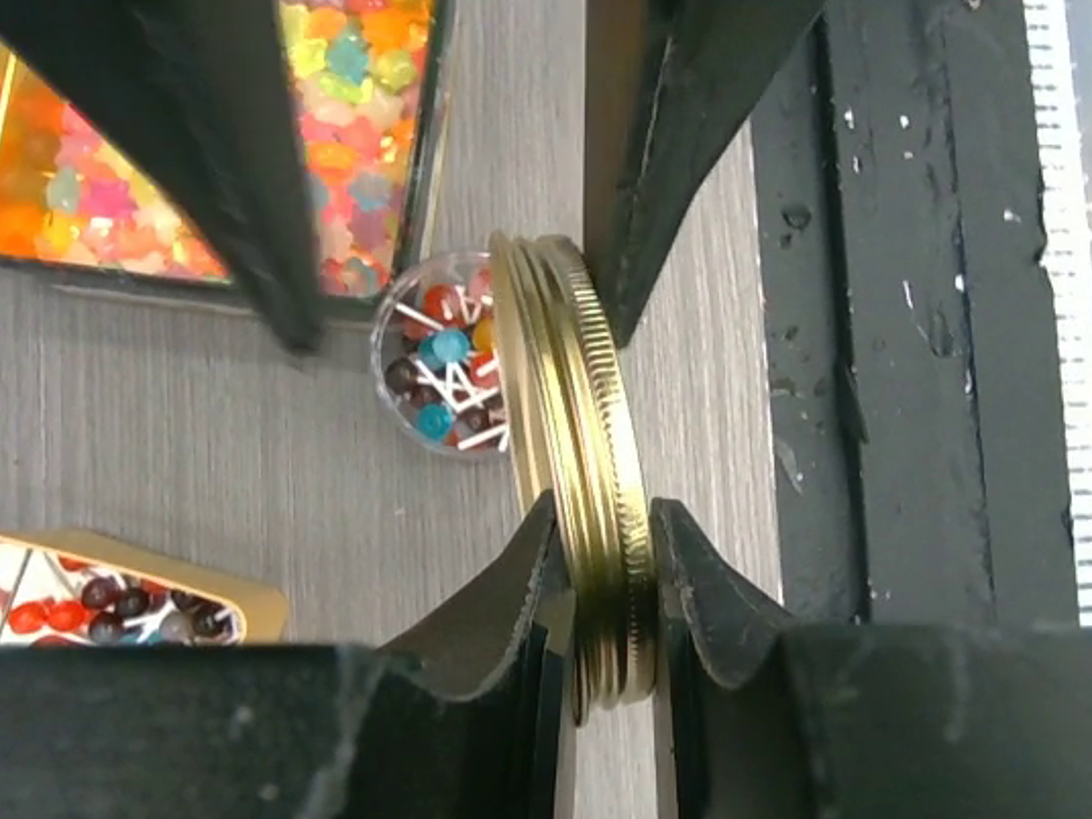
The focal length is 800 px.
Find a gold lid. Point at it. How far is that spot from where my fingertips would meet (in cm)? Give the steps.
Where the fingertips would meet: pixel (613, 516), depth ≈ 14.9 cm
Gold lid: pixel (563, 392), depth ≈ 10.7 cm
Ahead = object depth - fingertip depth = 10.7 - 14.9 = -4.2 cm
Right of the fingertips ≈ -0.6 cm
Down from the fingertips ≈ -2.2 cm
Distance = √(ahead² + right² + down²) = √((-4.2)² + (-0.6)² + (-2.2)²) = 4.8 cm
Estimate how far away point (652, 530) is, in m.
0.125
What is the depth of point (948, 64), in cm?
40.3
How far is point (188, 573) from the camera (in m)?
0.330
